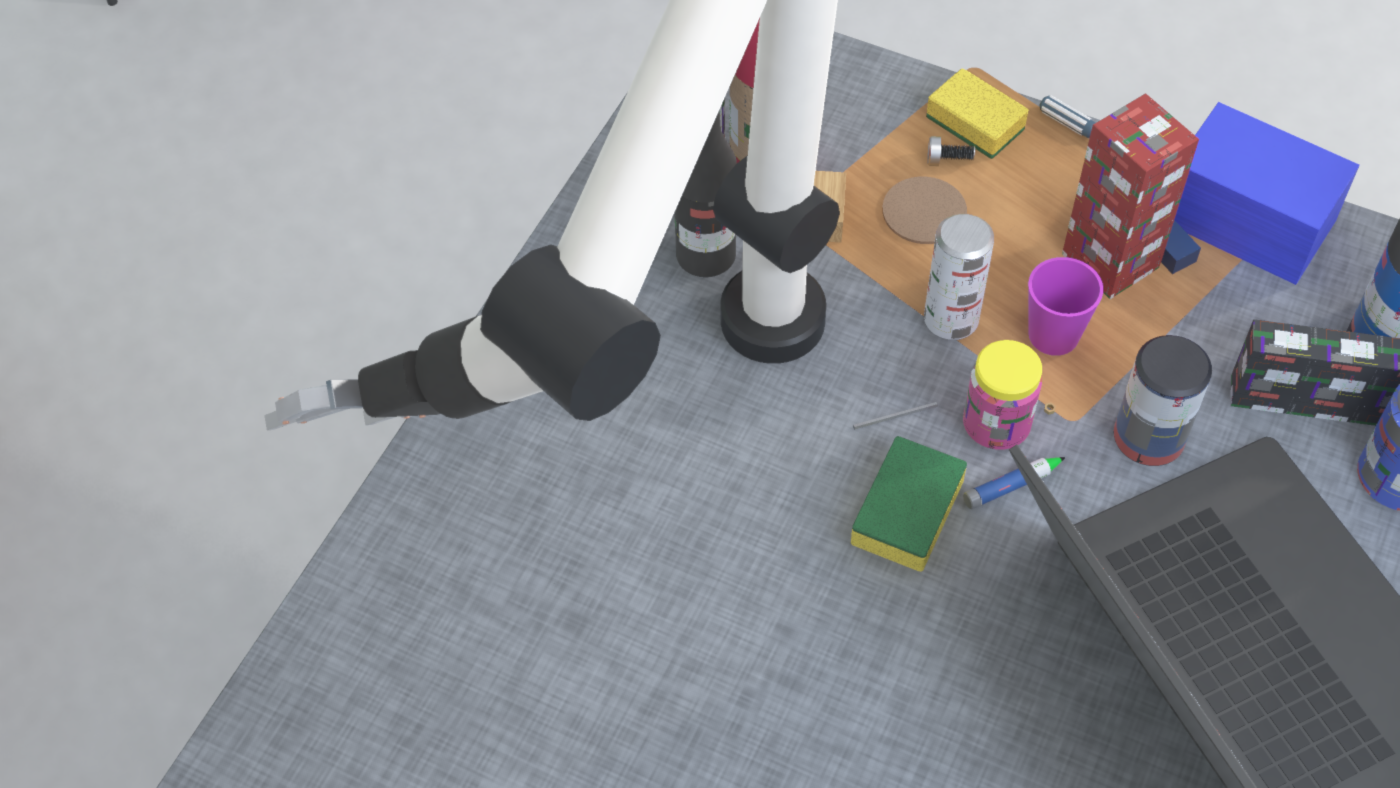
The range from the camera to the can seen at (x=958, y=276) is 170 centimetres.
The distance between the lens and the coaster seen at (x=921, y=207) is 187 centimetres.
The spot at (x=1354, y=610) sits 161 centimetres from the camera.
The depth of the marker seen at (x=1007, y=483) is 168 centimetres.
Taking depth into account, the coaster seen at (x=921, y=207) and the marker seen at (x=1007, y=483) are 34 centimetres apart.
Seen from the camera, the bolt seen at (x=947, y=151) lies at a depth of 189 centimetres.
